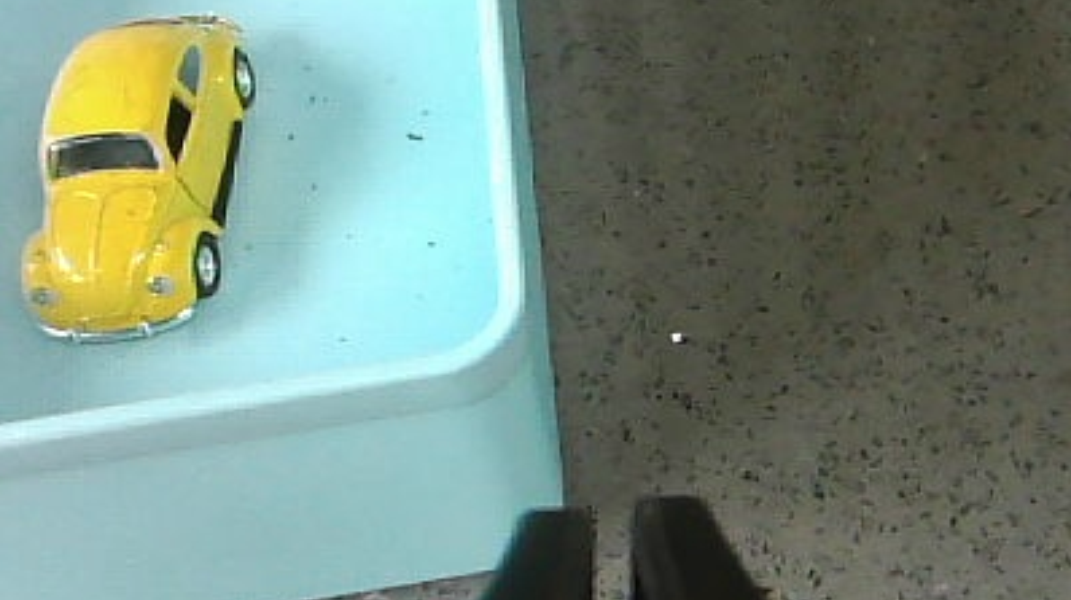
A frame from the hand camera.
Operator: Would it be wrong to say the car is in the right half of the picture?
Robot: Yes
Operator: Swinging the camera to the right, is the car lost from view earlier or later than the middle of the current shot?
Robot: Earlier
